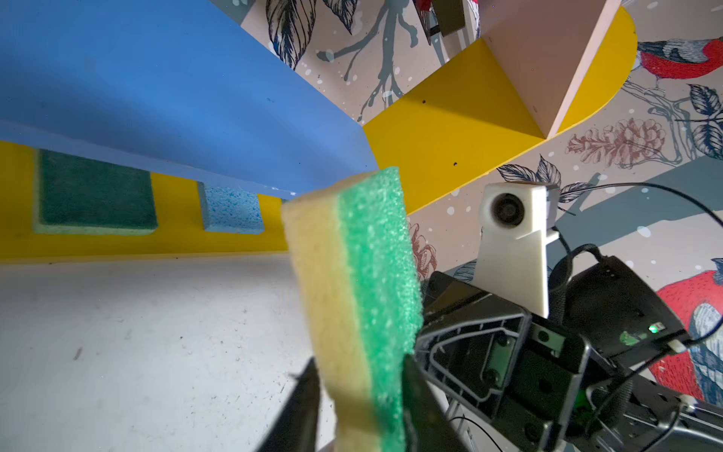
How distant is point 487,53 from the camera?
421mm

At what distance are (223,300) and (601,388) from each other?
0.36 m

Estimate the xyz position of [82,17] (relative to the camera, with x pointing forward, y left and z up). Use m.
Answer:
(0.140, 0.154, 0.105)

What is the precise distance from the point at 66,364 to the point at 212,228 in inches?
5.77

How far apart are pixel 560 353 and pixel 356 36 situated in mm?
610

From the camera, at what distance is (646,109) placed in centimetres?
57.8

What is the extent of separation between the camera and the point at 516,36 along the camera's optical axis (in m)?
0.32

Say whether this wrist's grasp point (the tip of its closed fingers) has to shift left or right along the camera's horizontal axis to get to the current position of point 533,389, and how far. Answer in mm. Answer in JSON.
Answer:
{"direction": "right", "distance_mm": 103}

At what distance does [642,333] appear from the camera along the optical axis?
0.18 metres

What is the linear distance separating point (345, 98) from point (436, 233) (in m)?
0.46

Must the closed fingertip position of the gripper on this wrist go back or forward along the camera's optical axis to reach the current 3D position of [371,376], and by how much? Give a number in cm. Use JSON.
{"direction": "back", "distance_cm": 2.1}

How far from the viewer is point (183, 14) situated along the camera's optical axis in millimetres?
213

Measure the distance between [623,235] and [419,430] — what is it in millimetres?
768

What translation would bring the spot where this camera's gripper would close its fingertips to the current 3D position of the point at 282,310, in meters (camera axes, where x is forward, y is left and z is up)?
(0.255, 0.105, -0.064)

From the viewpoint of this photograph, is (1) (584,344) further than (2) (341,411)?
Yes

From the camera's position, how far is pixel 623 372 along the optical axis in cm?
20.2

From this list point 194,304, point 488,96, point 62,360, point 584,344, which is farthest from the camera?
point 488,96

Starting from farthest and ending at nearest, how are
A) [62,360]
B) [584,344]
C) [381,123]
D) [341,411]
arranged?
[381,123] → [62,360] → [584,344] → [341,411]

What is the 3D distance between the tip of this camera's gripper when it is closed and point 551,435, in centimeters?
12.8

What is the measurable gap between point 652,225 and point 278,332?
2.560 ft

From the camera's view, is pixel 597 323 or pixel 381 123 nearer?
pixel 597 323

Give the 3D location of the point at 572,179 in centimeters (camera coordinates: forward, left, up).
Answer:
(63.1, -53.0, 9.6)

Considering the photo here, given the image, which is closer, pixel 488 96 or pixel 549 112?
pixel 549 112

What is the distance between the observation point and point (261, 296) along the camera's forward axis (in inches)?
13.05

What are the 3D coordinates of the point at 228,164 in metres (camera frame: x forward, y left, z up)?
(0.184, 0.095, 0.038)

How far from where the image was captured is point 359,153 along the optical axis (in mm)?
444

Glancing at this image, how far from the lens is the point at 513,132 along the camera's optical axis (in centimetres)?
39.2
